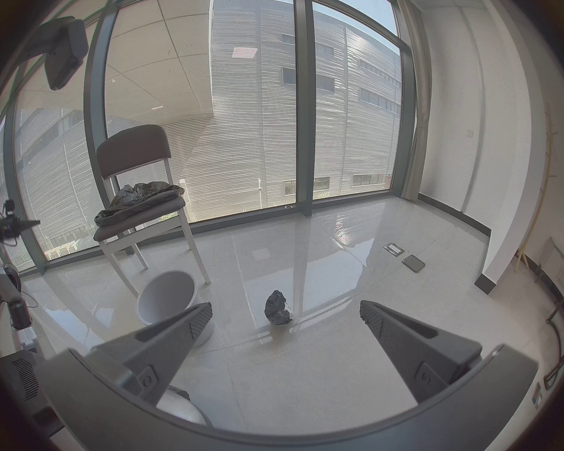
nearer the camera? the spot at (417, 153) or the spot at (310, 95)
The spot at (310, 95) is nearer the lens.
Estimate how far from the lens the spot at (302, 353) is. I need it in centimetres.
Depth: 45.6 centimetres.
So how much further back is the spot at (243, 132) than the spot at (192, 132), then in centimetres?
Around 13.7 centimetres, I think.
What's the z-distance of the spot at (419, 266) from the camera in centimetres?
75.4 centimetres, roughly.
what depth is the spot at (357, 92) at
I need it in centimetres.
I'd say 111.7 centimetres.
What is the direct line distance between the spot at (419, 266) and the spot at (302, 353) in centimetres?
About 85.9 centimetres.
